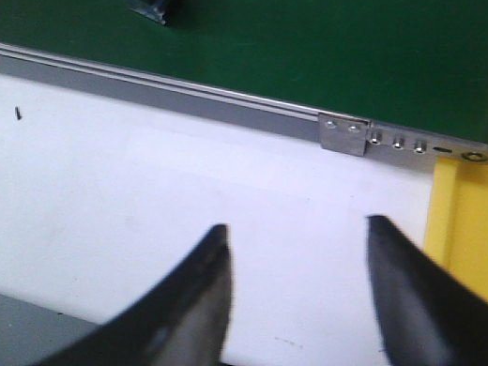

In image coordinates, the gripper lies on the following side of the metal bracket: left.
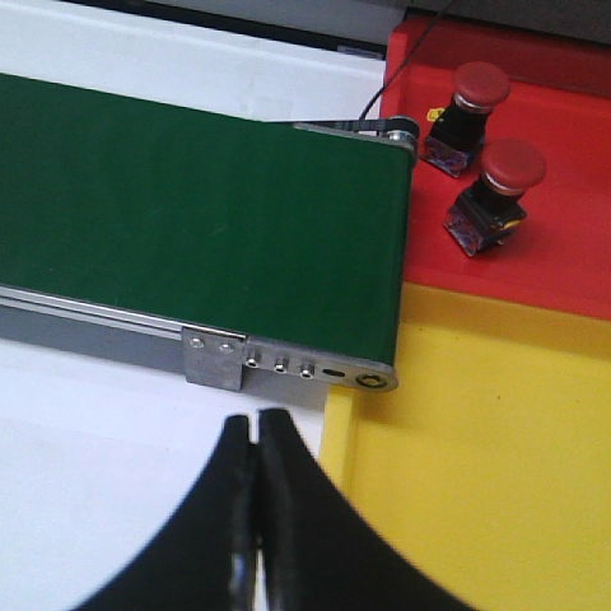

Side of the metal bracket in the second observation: left.
